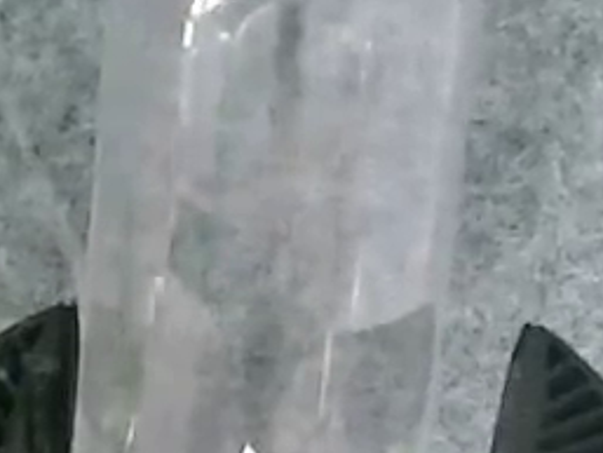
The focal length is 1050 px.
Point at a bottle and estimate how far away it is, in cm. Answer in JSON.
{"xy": [292, 31], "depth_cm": 12.4}
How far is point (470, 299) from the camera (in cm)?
15.9
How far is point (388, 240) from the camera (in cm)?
13.2
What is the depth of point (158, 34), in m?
0.12
